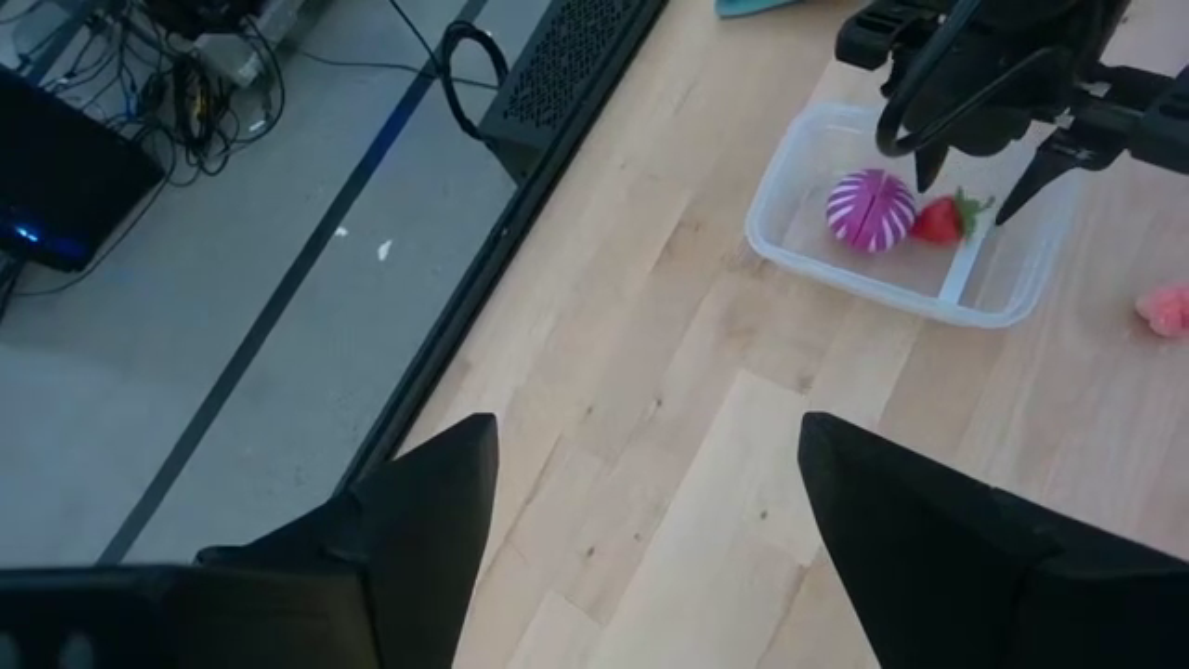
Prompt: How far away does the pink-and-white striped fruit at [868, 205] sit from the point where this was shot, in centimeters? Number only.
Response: 38.6

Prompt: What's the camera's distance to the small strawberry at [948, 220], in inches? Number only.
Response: 15.1

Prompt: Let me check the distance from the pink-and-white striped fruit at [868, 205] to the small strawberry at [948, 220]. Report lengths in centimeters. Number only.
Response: 5.2

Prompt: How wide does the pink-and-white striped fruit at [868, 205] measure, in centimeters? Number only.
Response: 5.4

